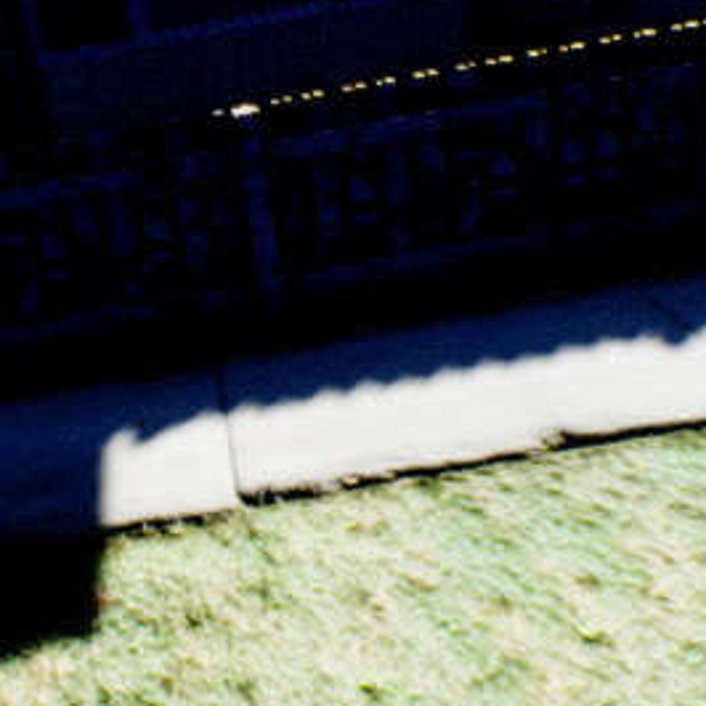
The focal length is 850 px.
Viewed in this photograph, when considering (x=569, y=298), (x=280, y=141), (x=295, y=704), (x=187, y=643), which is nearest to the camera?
(x=295, y=704)

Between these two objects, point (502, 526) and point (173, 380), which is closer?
point (502, 526)

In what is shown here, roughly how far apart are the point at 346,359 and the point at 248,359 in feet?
1.67

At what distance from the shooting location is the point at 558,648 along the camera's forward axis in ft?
9.95

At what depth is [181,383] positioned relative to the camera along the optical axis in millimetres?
4355

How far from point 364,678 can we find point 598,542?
0.99 m

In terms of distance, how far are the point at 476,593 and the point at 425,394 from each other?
1.13 m

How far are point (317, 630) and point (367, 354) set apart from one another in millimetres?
1653

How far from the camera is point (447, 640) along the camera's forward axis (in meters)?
3.06

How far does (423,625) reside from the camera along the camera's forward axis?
3.11 metres

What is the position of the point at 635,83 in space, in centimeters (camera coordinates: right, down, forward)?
(145, -145, 466)

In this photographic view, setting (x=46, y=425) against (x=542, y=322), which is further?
(x=542, y=322)

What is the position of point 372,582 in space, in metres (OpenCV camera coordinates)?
(0.03, 0.77, 3.26)

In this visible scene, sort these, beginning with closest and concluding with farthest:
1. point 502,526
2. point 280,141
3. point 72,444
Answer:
1. point 502,526
2. point 72,444
3. point 280,141

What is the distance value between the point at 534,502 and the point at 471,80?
217 centimetres

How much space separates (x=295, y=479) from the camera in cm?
373

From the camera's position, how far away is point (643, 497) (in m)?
3.55

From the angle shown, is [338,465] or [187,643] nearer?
[187,643]

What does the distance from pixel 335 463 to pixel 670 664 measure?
136cm

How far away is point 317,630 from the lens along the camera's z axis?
3105mm

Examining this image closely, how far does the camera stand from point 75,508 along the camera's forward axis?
3.64m

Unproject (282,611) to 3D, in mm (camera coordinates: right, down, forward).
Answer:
(-276, 867, 3170)

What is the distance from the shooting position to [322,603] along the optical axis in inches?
126
